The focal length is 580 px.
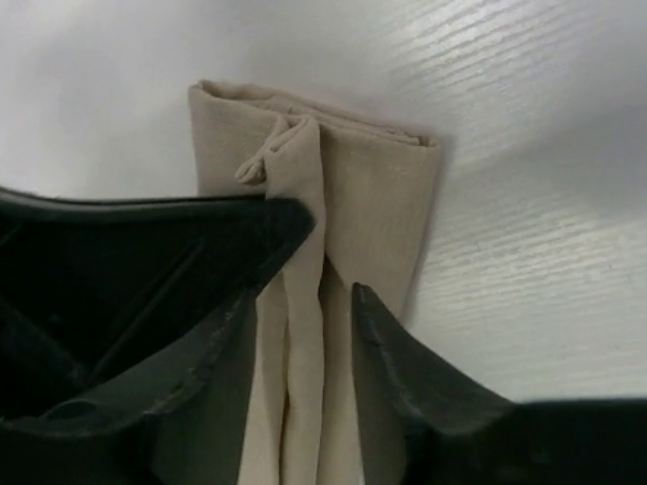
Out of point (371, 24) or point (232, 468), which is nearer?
point (232, 468)

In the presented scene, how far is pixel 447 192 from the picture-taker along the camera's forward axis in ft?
0.63

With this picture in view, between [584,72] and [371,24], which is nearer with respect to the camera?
[584,72]

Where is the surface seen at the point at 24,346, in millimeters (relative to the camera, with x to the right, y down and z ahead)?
(-72, 25, 138)

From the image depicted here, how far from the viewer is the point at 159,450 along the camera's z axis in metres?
0.07

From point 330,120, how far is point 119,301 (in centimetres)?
9.0

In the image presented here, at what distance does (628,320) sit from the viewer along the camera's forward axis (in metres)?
0.18

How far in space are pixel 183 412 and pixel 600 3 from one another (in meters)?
0.15

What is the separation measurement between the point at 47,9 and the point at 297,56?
131 mm

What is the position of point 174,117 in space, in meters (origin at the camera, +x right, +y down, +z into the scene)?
(-0.062, -0.052, 0.239)

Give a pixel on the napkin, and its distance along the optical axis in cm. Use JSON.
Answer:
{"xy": [364, 184], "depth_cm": 19.4}

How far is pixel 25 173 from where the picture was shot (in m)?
0.30

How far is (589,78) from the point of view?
16.0 centimetres

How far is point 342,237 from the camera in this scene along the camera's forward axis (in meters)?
0.20

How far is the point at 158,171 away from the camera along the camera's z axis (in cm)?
25.5

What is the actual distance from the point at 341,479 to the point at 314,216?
0.413 ft

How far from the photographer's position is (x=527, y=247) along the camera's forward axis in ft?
0.61
